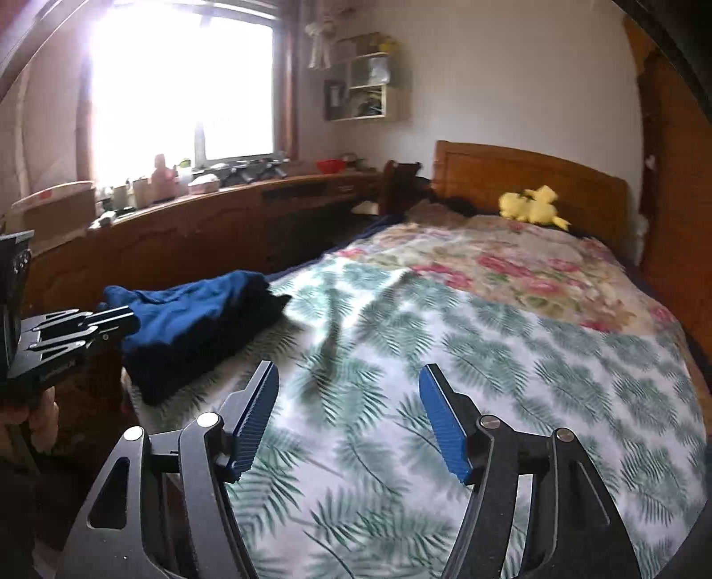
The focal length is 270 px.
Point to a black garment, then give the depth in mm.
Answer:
(177, 361), 391 mm

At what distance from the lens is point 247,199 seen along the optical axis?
119.1cm

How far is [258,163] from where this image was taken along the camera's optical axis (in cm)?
144.6

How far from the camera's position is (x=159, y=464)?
0.060 meters

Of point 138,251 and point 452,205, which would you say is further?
point 452,205

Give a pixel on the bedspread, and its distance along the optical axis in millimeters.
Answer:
[445, 348], 517 millimeters

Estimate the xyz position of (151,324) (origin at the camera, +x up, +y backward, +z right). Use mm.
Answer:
(-51, -400, -354)

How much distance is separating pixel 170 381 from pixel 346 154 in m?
2.300

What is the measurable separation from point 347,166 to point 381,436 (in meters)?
2.226

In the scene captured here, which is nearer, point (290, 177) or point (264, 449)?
point (264, 449)

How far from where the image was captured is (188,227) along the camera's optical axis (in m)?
0.973

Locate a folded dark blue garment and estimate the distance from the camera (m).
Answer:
(195, 307), 0.477 m

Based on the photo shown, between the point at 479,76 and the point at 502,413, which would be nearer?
the point at 502,413

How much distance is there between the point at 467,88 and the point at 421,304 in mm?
1863

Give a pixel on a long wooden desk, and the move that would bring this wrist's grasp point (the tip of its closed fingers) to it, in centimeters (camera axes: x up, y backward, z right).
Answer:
(213, 222), offset (35.8, -94.2, -59.2)

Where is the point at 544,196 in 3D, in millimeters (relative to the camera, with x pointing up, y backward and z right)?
(619, -1304, 1227)

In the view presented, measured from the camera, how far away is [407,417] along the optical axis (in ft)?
1.224

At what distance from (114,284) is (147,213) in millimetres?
299

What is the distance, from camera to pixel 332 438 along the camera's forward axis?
0.332m

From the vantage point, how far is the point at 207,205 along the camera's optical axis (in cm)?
101.9

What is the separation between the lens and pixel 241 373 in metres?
0.423
